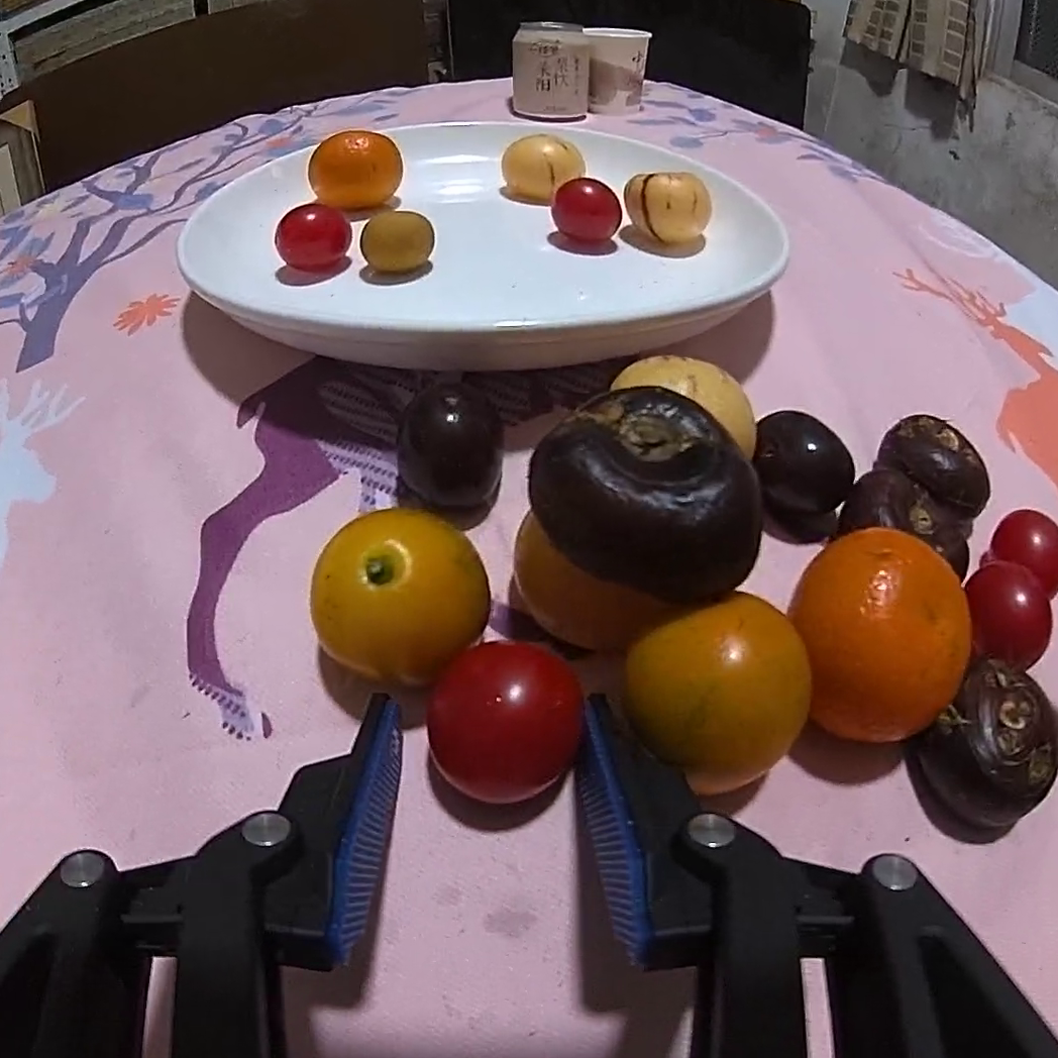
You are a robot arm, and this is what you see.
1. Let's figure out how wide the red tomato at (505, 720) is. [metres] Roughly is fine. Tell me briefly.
The red tomato at (505, 720): about 0.03 metres.
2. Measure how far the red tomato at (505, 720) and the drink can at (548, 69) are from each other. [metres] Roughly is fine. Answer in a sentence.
I'd say 0.52 metres.
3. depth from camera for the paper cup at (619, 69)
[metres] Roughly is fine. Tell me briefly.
Depth: 0.41 metres.
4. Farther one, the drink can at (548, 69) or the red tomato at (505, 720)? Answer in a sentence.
The drink can sits farther back.
